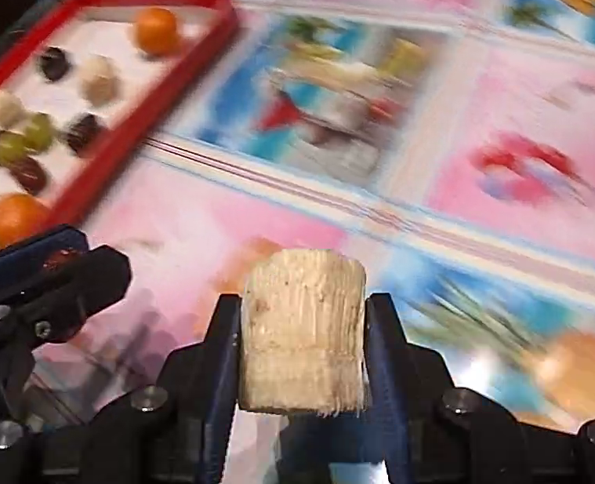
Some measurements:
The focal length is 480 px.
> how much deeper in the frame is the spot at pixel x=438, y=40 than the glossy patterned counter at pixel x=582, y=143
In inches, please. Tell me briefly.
Roughly 2.5 in.
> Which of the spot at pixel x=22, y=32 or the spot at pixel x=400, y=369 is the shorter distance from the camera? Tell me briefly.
Looks like the spot at pixel x=400, y=369.
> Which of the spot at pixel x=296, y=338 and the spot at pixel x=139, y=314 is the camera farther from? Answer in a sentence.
The spot at pixel x=139, y=314 is the more distant one.
